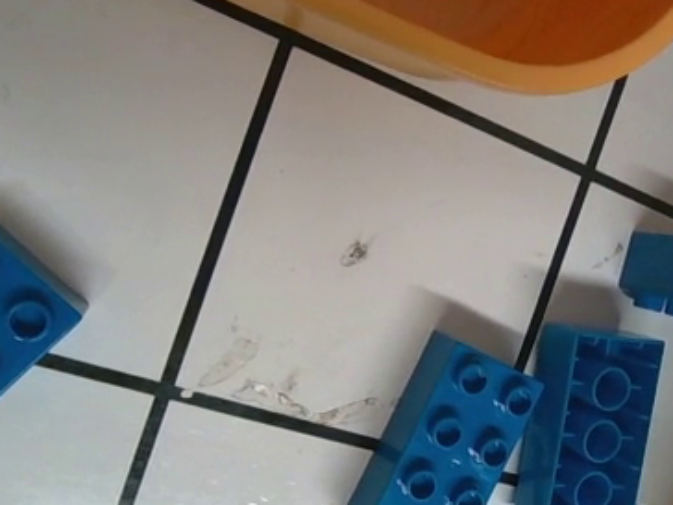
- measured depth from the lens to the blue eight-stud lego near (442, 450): 196 millimeters
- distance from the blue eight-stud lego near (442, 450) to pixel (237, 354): 62 millimeters
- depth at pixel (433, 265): 215 millimeters
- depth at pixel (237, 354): 204 millimeters
